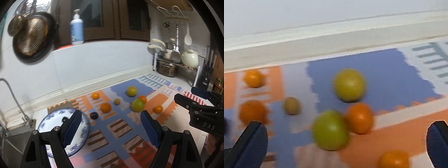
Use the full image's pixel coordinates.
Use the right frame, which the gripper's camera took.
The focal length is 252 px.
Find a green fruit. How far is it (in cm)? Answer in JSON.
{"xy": [330, 129], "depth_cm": 27.5}
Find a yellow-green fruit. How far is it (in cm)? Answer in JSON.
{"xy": [349, 85], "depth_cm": 35.8}
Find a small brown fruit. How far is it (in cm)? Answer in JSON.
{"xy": [292, 105], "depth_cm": 34.7}
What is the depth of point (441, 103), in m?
0.364
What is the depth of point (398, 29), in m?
0.542
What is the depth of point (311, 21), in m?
0.495
